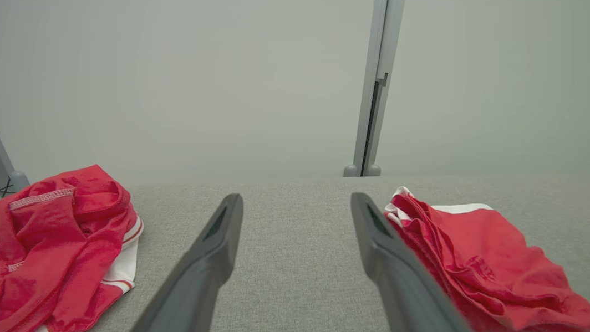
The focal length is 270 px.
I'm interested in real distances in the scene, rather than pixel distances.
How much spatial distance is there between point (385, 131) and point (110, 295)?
725 millimetres

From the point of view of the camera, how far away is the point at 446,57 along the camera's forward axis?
2.294ft

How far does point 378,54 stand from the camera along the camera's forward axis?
0.695 meters

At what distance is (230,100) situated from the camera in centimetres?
71.4

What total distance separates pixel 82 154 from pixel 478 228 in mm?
912

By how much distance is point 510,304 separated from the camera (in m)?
0.191

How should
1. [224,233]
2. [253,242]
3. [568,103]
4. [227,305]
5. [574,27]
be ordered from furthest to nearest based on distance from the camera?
[568,103], [574,27], [253,242], [227,305], [224,233]

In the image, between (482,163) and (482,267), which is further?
(482,163)

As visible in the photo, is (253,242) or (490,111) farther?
(490,111)

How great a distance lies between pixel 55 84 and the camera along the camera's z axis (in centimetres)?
66.4

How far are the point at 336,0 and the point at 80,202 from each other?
0.634 m

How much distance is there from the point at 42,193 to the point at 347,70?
644 millimetres

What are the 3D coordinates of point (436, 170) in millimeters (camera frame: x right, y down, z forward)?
(450, 14, 844)

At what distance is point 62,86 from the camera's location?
2.190ft

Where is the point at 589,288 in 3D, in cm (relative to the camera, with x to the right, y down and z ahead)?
(30.3, 12.5, 24.7)

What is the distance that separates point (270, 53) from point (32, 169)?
0.734 m

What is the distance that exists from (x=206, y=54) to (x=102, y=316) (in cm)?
59.0

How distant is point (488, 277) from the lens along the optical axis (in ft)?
0.645

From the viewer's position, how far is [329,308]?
0.235m

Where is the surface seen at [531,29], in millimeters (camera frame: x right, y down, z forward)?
(609, -354, 673)

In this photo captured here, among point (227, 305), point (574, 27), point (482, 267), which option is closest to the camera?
point (482, 267)

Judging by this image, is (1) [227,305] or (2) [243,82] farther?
(2) [243,82]

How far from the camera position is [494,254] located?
24.3cm
